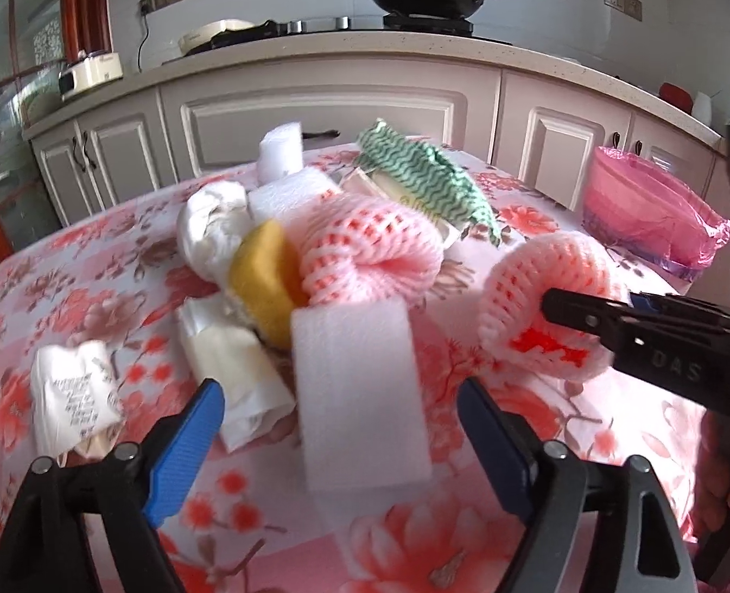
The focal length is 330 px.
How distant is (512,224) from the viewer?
0.326 meters

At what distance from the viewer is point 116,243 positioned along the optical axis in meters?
0.303

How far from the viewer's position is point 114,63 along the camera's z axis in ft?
2.598

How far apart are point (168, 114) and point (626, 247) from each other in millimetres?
912

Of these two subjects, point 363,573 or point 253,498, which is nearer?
point 363,573

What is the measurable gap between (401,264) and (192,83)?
0.690 meters

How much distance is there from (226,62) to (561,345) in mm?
702

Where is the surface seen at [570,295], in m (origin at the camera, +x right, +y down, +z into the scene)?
(0.107, 0.000, 0.150)

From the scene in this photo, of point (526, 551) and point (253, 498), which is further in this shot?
point (253, 498)

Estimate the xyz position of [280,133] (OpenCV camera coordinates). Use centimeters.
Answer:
(-8.0, -15.9, 29.0)

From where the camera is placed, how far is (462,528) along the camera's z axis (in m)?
0.125

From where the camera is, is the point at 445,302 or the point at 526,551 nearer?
the point at 526,551

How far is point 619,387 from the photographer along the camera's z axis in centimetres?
17.7

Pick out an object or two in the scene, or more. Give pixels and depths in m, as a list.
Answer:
- crumpled paper (71,399): 0.118 m
- yellow sponge (261,280): 0.162 m
- white plastic packet (234,367): 0.164 m
- white foam sheet (359,388): 0.135 m
- floral table (245,513): 0.128 m
- counter (343,46): 0.464 m

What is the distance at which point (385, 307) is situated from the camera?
0.152 meters

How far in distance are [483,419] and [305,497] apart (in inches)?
3.79

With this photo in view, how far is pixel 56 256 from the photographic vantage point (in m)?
0.293

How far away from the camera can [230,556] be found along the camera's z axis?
110 millimetres
